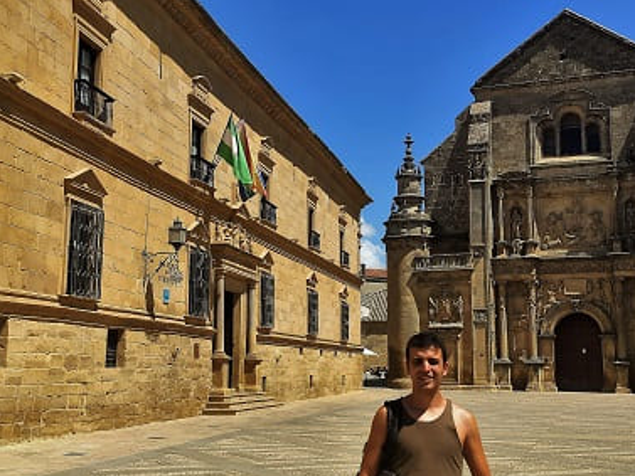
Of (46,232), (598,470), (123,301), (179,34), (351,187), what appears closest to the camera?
(598,470)

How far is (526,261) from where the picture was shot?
3339cm

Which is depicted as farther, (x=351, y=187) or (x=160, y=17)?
(x=351, y=187)

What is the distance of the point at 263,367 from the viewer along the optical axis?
68.4 feet

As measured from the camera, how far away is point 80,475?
8.40 metres

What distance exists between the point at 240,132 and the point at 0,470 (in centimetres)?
1230

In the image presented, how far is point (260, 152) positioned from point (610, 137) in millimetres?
19312

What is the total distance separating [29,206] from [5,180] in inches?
25.9

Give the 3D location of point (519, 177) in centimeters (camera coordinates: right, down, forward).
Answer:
(903, -271, 3472)

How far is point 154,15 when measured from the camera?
52.4ft

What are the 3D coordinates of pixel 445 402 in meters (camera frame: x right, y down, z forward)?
(0.48, 0.62, 2.92)

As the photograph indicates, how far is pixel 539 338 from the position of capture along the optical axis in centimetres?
3290

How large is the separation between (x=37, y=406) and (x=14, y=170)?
11.3 ft

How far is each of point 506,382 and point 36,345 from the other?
24837 millimetres

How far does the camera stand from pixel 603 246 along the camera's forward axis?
33.3 metres

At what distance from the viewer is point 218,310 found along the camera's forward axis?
18364 millimetres

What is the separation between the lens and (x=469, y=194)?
35868mm

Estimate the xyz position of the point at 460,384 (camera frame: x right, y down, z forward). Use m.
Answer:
(6.08, 6.23, 32.99)

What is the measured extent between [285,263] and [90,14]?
11305 mm

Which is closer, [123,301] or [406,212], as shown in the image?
[123,301]

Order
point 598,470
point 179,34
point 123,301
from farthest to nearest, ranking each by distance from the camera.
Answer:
point 179,34, point 123,301, point 598,470

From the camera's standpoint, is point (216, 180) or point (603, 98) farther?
point (603, 98)

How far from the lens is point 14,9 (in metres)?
11.5
